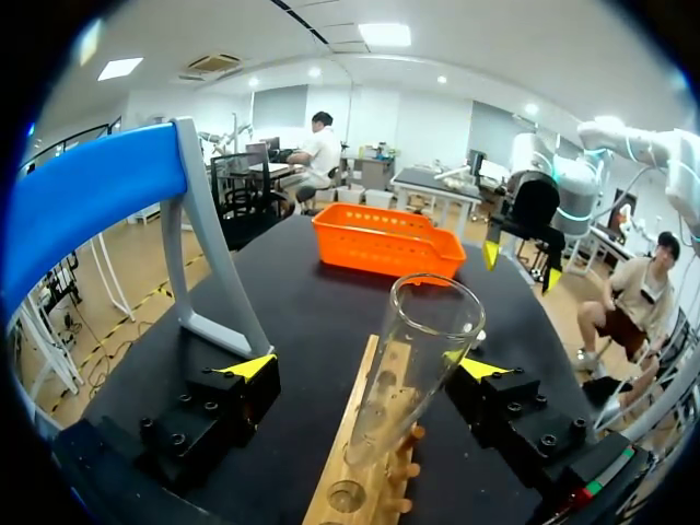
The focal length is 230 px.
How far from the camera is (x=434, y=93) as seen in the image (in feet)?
12.067

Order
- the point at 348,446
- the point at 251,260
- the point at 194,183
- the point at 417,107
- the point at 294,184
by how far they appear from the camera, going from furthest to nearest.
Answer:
the point at 417,107 > the point at 294,184 > the point at 251,260 > the point at 194,183 > the point at 348,446

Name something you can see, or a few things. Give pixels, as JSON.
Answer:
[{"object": "test tube", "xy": [422, 361]}]

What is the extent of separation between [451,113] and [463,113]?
28.1 cm

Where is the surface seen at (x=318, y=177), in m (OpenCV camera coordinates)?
(-0.440, -0.997, 2.254)

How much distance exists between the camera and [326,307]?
0.351 meters

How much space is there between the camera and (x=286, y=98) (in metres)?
4.297

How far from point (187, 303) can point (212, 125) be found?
575.0 cm

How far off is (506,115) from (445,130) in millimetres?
1630

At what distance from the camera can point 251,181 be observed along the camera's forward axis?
155.1cm

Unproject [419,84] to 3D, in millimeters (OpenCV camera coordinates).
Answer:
(1196, -3870, 3488)

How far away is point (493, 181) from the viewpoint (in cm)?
415.4

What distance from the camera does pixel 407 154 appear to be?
4.505 metres

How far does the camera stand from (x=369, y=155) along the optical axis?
372.7 centimetres

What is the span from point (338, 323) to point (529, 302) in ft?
1.365

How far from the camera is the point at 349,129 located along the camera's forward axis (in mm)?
4451

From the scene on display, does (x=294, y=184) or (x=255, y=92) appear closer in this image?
(x=294, y=184)

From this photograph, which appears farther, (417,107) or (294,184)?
(417,107)
